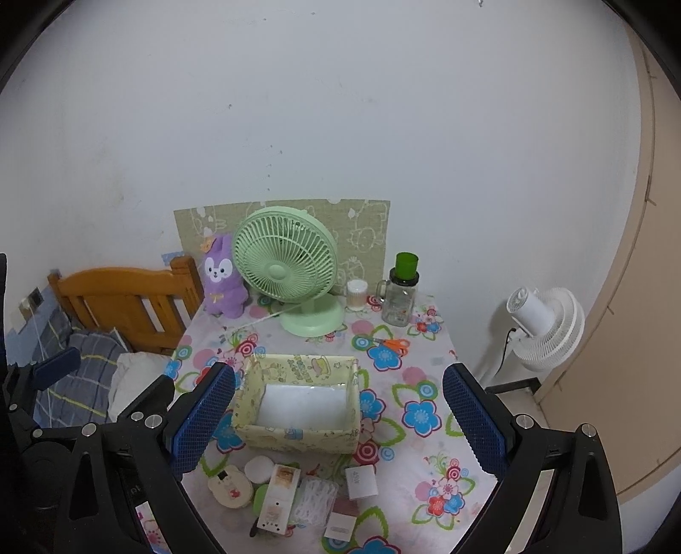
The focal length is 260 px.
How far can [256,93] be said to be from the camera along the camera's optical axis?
0.454 meters

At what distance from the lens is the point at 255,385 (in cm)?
45.3

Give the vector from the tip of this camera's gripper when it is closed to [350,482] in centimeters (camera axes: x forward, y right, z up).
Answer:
(20.6, 1.7, -26.3)

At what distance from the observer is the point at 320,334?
2.107 ft

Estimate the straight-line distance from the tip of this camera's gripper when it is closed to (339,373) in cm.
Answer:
37.0

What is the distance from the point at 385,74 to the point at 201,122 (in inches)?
17.83

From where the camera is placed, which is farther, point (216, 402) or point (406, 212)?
point (406, 212)

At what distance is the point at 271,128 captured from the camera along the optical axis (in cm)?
51.2

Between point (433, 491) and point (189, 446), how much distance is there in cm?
44.0

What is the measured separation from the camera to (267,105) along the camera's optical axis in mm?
475

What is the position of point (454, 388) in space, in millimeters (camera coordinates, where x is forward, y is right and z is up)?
(101, 50, -42)

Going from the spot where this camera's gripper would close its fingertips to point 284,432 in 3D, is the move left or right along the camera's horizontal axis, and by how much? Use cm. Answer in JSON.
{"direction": "left", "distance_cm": 8.0}

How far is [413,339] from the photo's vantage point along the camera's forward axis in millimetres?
628

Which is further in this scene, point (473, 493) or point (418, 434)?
point (418, 434)

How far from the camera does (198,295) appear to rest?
739 mm

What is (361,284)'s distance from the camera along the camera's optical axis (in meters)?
0.695

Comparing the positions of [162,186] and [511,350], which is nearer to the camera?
[162,186]

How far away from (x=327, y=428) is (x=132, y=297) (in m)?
0.833

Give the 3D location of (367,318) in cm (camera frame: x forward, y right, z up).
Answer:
(69.6, 7.6, -6.9)

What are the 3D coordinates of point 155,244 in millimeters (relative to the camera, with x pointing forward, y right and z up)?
(670, -576, 150)

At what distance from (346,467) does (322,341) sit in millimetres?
314

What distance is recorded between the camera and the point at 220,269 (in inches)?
25.14

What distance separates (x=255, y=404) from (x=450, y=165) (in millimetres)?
696

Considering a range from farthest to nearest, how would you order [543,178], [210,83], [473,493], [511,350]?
1. [511,350]
2. [543,178]
3. [210,83]
4. [473,493]

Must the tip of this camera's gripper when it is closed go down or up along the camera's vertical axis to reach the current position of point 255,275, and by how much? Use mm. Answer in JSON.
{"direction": "up", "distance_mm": 70}

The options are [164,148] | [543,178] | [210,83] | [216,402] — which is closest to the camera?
[216,402]

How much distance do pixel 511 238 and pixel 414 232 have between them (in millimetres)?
331
